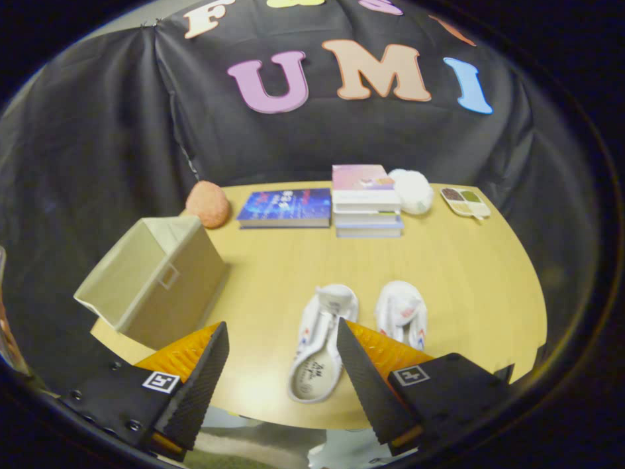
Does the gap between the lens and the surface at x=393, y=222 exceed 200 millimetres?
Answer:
yes
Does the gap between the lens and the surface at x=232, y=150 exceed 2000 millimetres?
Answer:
no
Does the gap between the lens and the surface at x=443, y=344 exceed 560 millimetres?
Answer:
no
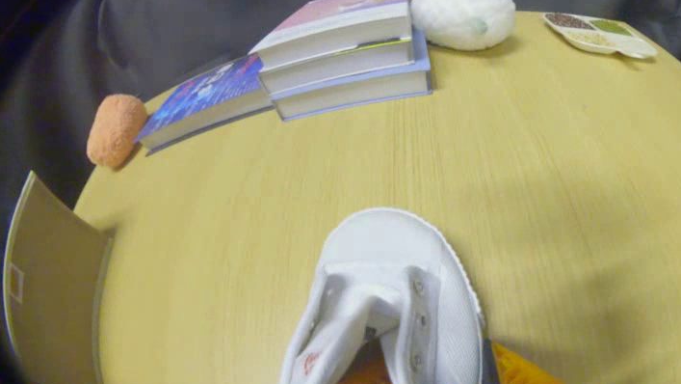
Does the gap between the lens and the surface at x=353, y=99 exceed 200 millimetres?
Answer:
yes
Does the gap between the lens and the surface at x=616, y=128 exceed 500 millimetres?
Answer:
no
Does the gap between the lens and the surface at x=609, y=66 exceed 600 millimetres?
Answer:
no
